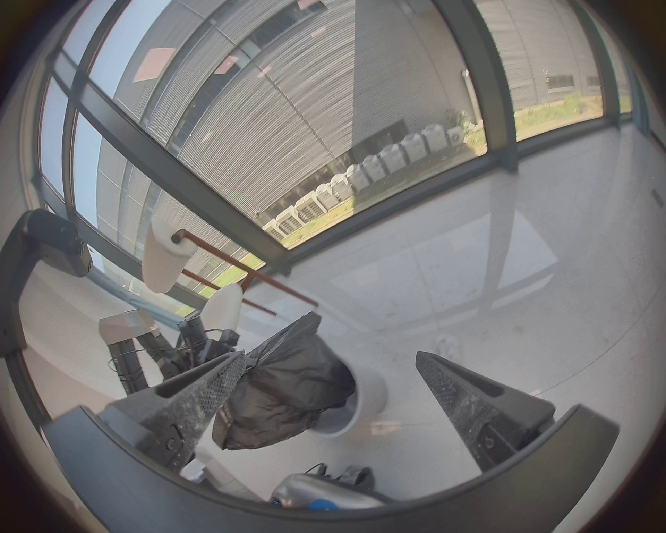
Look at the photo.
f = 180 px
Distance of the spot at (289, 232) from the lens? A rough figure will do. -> Roughly 115 centimetres.
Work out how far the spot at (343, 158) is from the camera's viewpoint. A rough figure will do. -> Roughly 79 centimetres.
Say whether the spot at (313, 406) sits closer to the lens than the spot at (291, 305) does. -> Yes.
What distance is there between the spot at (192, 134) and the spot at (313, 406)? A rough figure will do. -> Roughly 120 centimetres.
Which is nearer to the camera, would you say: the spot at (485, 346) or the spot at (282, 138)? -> The spot at (485, 346).
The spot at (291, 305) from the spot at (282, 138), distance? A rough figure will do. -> Roughly 88 centimetres.
